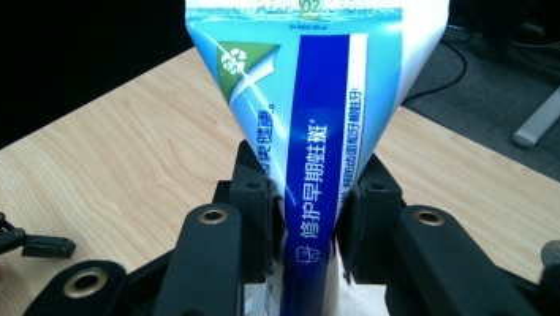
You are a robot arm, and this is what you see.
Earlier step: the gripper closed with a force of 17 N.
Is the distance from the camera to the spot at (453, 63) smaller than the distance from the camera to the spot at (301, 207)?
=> No
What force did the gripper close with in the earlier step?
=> 17 N
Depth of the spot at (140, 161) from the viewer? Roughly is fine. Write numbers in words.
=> Thirty-nine centimetres
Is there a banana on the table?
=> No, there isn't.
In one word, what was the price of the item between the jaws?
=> Unknown
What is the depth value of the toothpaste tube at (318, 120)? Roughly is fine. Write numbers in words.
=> Eight centimetres
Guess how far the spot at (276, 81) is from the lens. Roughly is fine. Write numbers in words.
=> Eight centimetres
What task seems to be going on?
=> A gripper seems to be picking up or holding a tube with Chinese writing on it.
